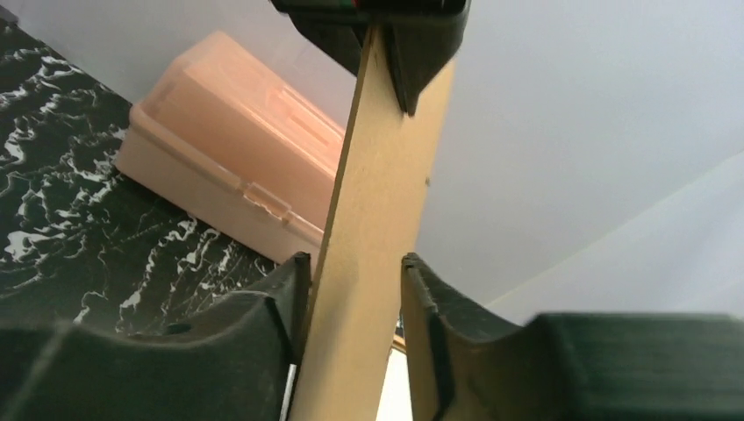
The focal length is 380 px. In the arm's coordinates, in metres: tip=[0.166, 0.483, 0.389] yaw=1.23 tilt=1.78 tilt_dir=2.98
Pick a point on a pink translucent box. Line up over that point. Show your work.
Pink translucent box: pixel (231, 148)
Going straight down, the gripper lands at: (352, 259)
Offset right in the picture ≈ -0.061 m
Offset up in the picture ≈ 0.379 m
Picture right, in the arm's axes = (cos(yaw), sin(yaw)) = (cos(1.23), sin(1.23)) = (0.334, 0.942)
Picture up, in the arm's axes = (-sin(yaw), cos(yaw)) = (-0.942, 0.334)
Move = offset right · picture right + offset up · picture up = -0.061 · (0.334, 0.942) + 0.379 · (-0.942, 0.334) = (-0.377, 0.069) m
Target = tip + move = (0.166, 0.483) + (-0.377, 0.069) = (-0.211, 0.552) m
Length of the move = √((-0.377)² + 0.069²) = 0.383 m
Lined up already (within 0.02 m)? 0.383 ≥ 0.02, so no
